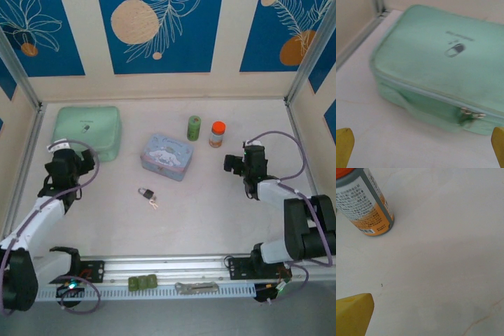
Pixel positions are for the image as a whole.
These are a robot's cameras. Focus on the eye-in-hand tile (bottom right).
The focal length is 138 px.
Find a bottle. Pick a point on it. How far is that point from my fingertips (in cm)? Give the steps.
Where the fingertips would meet: at (441, 301), depth ≈ 9.4 cm
Bottle: at (363, 203), depth ≈ 14.3 cm
Forward = object depth − fingertip depth = 14.3 − 9.4 = 4.9 cm
Right of the fingertips ≈ -8.1 cm
Down from the fingertips ≈ -8.5 cm
Straight-line distance = √(forward² + right² + down²) = √(4.9² + (-8.1)² + (-8.5)²) = 12.7 cm
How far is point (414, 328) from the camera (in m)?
0.144
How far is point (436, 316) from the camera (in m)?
0.148
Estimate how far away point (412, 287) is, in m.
0.162
